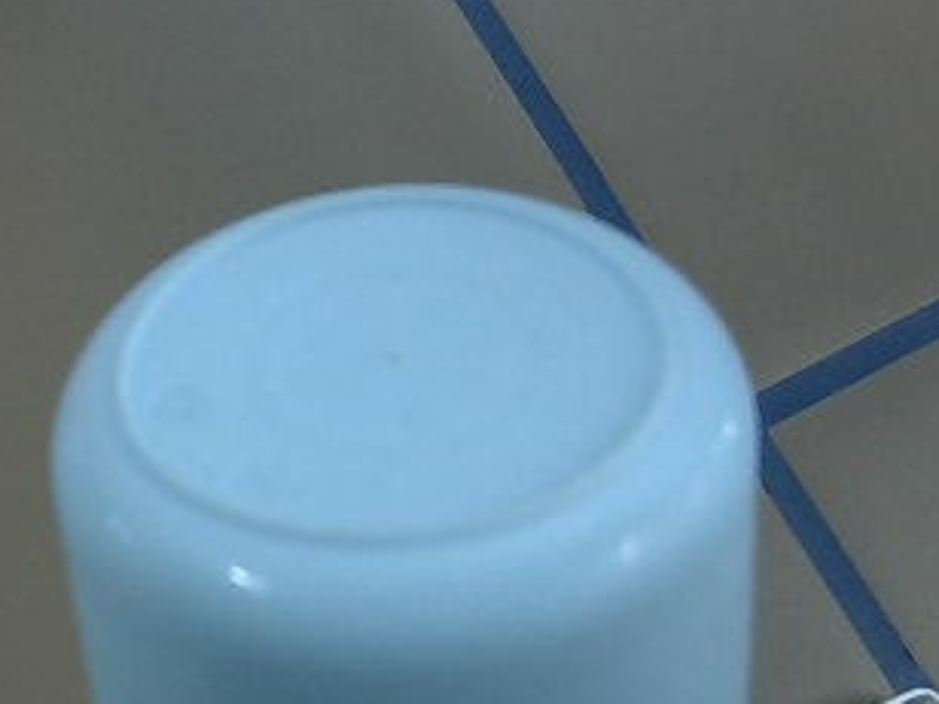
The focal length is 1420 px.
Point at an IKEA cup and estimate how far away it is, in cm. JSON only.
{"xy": [410, 553], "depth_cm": 9.6}
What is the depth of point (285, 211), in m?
0.119
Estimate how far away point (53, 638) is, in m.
0.336
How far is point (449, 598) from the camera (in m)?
0.096
